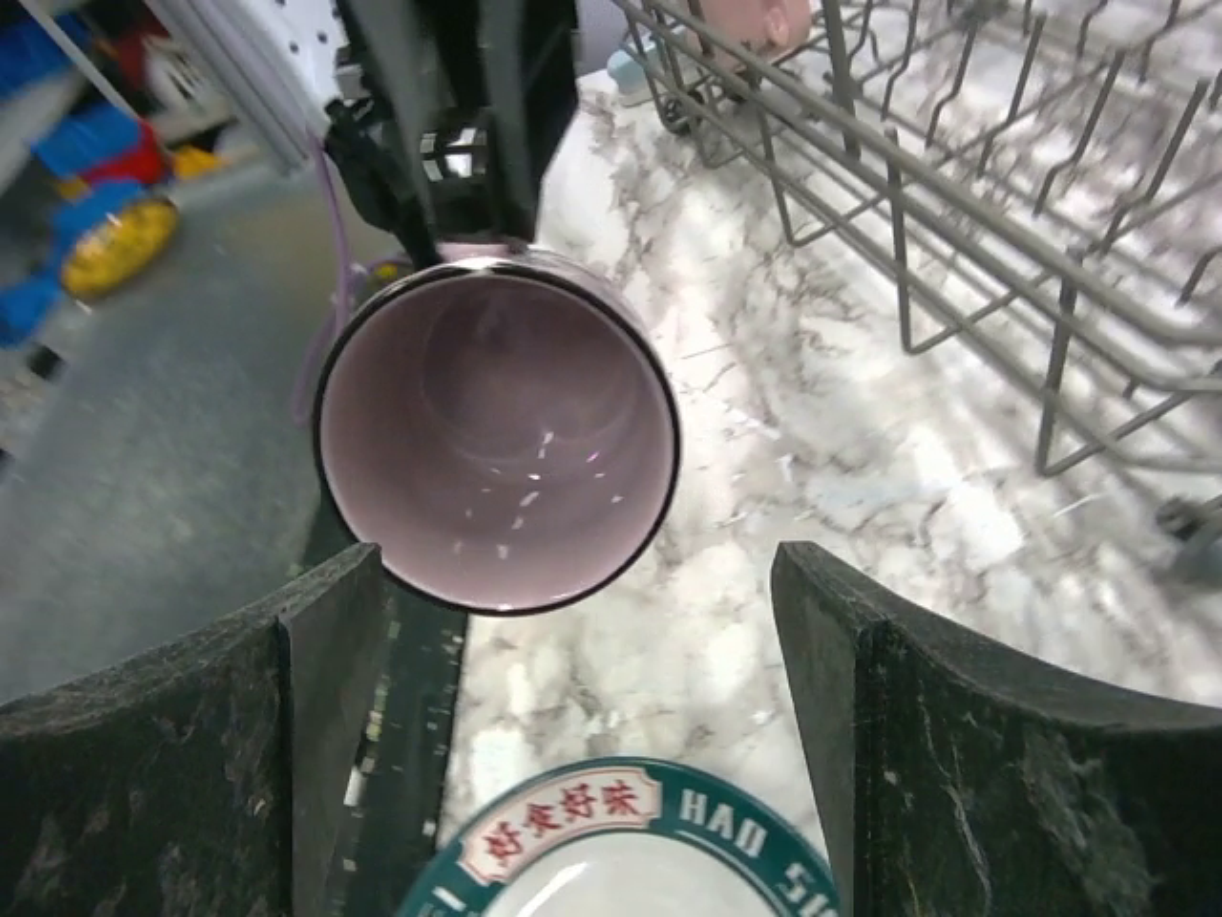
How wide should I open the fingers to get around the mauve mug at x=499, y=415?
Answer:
Around 86 mm.
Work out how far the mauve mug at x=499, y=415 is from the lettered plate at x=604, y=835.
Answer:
Around 186 mm.
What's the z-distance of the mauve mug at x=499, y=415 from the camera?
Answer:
Around 221 mm.
